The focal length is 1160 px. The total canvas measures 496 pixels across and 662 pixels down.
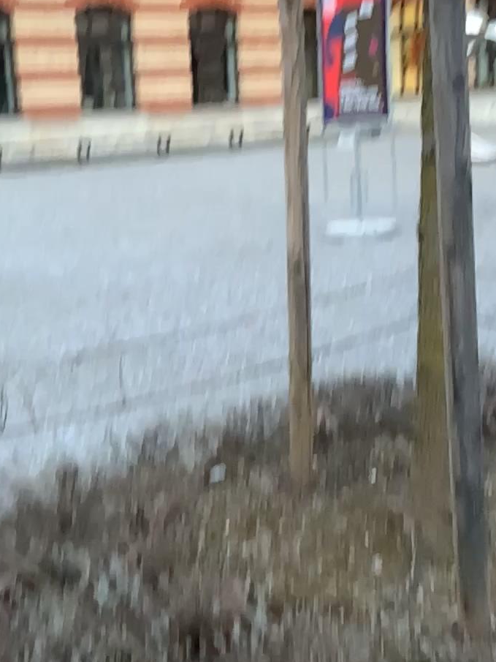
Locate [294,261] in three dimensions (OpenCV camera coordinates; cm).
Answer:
(15, -22, 368)

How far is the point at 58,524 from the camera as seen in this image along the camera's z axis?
312 cm

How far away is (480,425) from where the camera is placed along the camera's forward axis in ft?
12.6

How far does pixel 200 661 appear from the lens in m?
2.70

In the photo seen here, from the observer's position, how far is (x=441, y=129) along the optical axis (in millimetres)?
2991

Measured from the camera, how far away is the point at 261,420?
3.99 meters

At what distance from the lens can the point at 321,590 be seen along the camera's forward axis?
9.51 ft

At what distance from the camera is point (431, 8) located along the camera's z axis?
2943 millimetres

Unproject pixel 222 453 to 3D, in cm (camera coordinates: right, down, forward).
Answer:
(-8, 39, 375)

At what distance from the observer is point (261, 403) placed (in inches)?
162

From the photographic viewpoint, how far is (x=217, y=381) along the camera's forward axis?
438 centimetres
